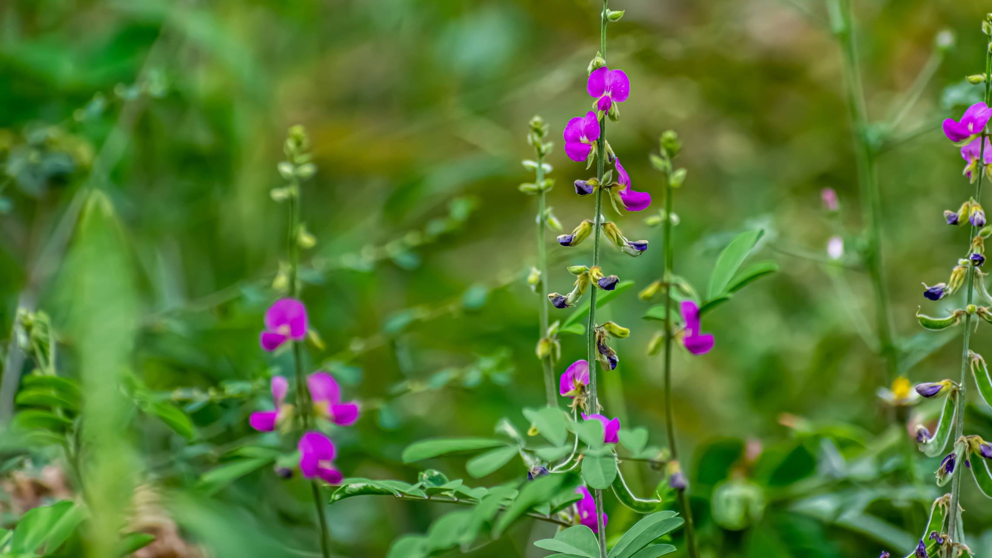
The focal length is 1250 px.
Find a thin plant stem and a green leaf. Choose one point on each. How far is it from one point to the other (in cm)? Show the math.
Thin plant stem: pixel (967, 328), depth ≈ 28.7 cm
Green leaf: pixel (445, 448), depth ≈ 29.1 cm
Gap in the image plane ≈ 12.3 cm
Depth gap = 29.1 - 28.7 = 0.4 cm
Distance = √(gap in the image plane² + depth gap²) = √(12.3² + 0.4²) = 12.3 cm
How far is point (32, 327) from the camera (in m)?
0.334
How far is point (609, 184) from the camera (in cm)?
28.0
